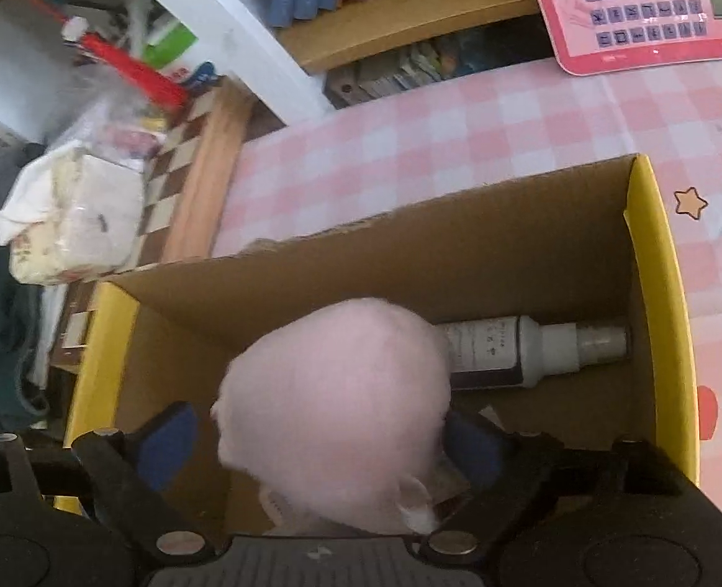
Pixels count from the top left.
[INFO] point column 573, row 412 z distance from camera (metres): 0.196
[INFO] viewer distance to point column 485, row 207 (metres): 0.133
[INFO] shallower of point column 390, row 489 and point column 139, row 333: point column 390, row 489
